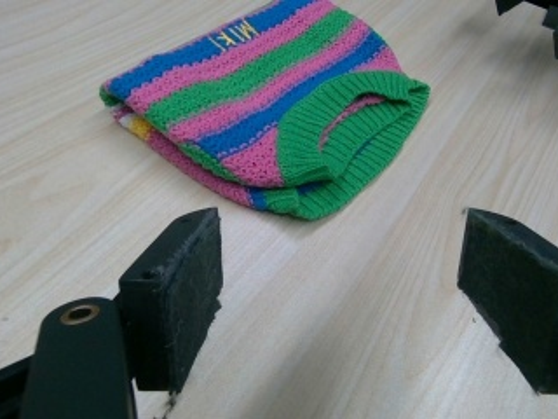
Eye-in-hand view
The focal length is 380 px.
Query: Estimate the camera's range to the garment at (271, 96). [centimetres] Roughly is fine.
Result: 22 cm
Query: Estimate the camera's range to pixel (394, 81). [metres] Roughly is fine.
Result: 0.23 m
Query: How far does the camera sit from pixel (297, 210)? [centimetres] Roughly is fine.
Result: 18 cm
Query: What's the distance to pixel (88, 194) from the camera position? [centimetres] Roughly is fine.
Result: 19 cm
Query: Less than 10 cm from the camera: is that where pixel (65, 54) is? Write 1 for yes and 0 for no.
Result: 0
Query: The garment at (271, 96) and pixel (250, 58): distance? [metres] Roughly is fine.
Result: 0.03 m
